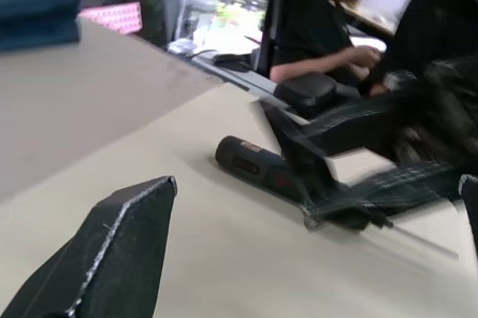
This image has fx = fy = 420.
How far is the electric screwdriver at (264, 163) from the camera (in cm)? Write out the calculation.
Real size: about 3.6 cm
Edge pixels: (255, 185), (270, 152)
Size in the image = sqrt((270 - 255)^2 + (185 - 152)^2) = 36 px
Depth = focal length * real size / size in the image = 420 * 3.6 / 36 = 42.0 cm
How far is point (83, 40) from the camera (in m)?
0.593
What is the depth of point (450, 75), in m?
0.173
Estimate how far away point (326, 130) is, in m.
0.173
